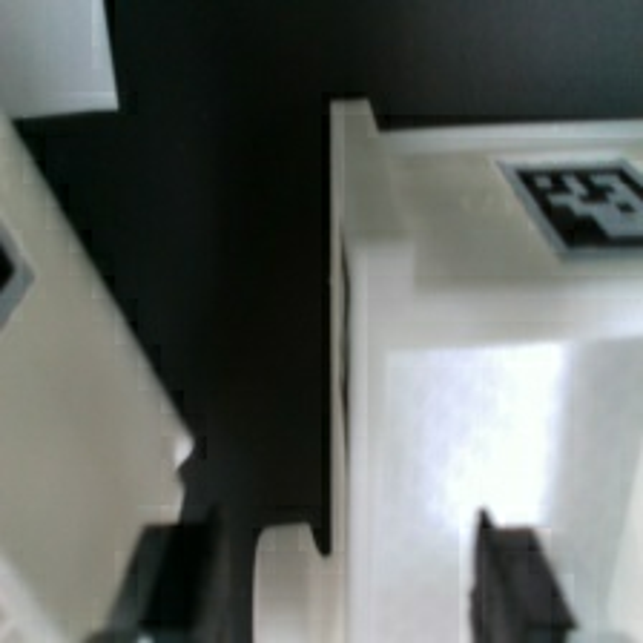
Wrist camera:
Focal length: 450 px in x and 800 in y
1. distance camera the point at (101, 288)
102 millimetres
2. From the camera, how far is the point at (193, 113)?
94 millimetres
3. Is the point at (156, 337) at less than 60 millimetres from the camera?
No
4. Between the point at (406, 311) and the point at (317, 297), which is nearer the lens?
The point at (406, 311)
5. Roughly how far is the point at (317, 297) from the point at (190, 159) in the actual scene?
33 millimetres
6. Measure how far the point at (406, 311) and the point at (156, 337) are from each other.
69 millimetres
